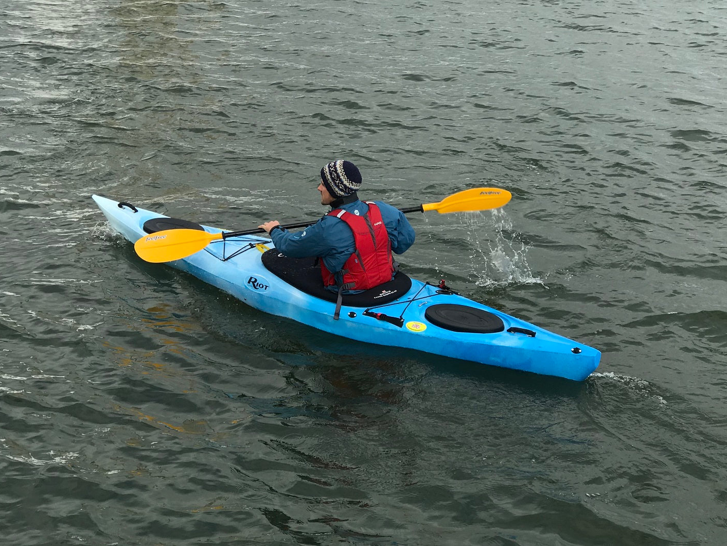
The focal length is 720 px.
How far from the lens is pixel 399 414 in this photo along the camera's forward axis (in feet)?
16.2

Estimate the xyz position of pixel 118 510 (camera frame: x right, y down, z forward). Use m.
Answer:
(-1.39, 1.35, 4.12)

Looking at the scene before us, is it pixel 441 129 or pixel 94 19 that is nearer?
pixel 441 129

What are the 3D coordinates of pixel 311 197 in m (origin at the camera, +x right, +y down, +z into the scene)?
(-0.59, -0.86, 8.30)

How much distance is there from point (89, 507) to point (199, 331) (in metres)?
1.98

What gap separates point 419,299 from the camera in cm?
589

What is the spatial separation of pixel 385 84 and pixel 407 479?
8414 millimetres

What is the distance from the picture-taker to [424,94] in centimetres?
1125

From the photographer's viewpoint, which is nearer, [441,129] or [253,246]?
[253,246]

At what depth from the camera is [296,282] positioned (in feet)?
19.8

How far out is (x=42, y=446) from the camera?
4577mm

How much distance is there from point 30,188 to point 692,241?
7170 mm

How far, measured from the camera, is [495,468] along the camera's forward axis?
446 cm

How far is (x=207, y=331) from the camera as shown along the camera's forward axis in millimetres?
5929

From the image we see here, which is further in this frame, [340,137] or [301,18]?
[301,18]

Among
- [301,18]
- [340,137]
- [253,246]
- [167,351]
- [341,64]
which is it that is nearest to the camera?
[167,351]

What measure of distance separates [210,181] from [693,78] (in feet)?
27.2

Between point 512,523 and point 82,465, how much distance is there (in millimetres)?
2584

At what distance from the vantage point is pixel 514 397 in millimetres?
5149

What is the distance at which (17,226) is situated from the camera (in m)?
7.37

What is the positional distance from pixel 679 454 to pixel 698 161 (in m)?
5.69

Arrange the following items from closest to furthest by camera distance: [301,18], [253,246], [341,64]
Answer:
[253,246], [341,64], [301,18]

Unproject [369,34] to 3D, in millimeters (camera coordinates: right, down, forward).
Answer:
(110, -4596, 13953)
